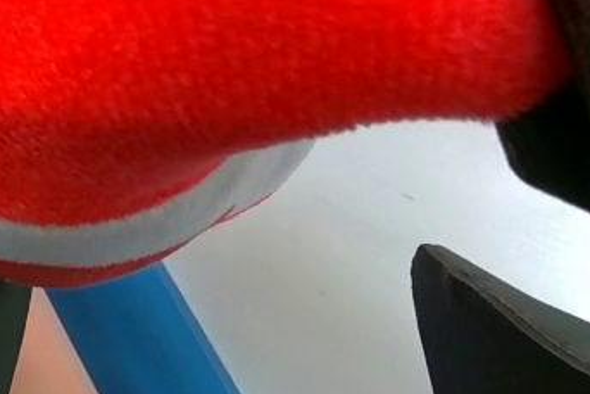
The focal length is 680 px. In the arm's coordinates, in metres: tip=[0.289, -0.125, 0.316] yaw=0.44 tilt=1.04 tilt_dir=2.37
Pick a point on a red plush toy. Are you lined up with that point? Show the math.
Red plush toy: at (64, 6)
Spot straight below the gripper: (486, 238)
Gap right in the image: about 0.042 m, after correcting for the viewing angle (in raw pixels, the point is left of the landing spot)
Gap up in the image: about 0.026 m
Image right, in the arm's axes = (cos(yaw), sin(yaw)) = (cos(0.44), sin(0.44)) = (0.905, 0.426)
Image up, in the arm's axes = (-sin(yaw), cos(yaw)) = (-0.426, 0.905)
Move = gap right * image right + gap up * image up = 0.042 * (0.905, 0.426) + 0.026 * (-0.426, 0.905) = (0.027, 0.041) m
Target = tip + move = (0.289, -0.125) + (0.027, 0.041) = (0.316, -0.084) m
Length of the move = sqrt(0.027^2 + 0.041^2) = 0.049 m
Lined up (within 0.02 m)? 0.049 >= 0.02, so no
